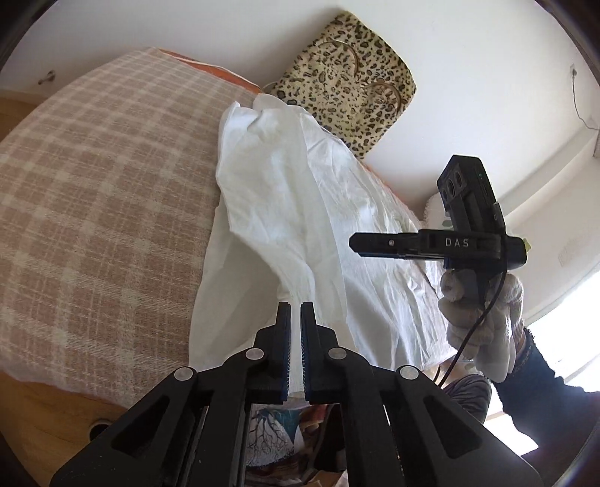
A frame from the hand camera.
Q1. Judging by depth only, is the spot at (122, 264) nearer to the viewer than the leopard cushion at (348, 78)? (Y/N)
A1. Y

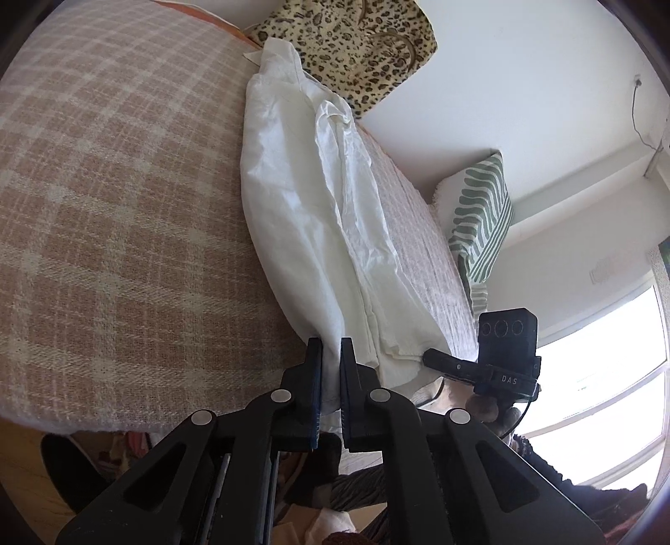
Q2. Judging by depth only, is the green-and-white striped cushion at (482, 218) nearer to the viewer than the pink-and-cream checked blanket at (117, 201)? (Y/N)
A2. N

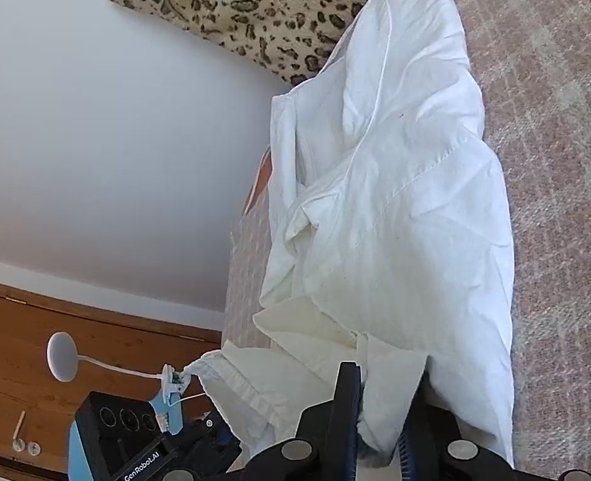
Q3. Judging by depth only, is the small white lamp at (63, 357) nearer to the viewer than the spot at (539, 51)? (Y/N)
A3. N

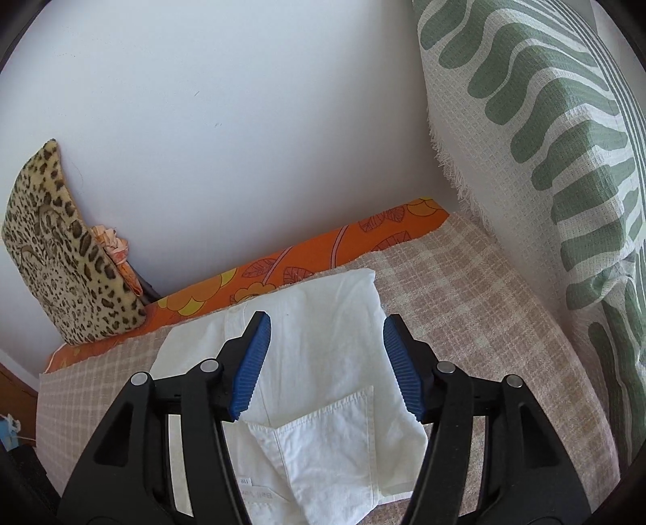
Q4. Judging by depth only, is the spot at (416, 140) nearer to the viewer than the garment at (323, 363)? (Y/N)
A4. N

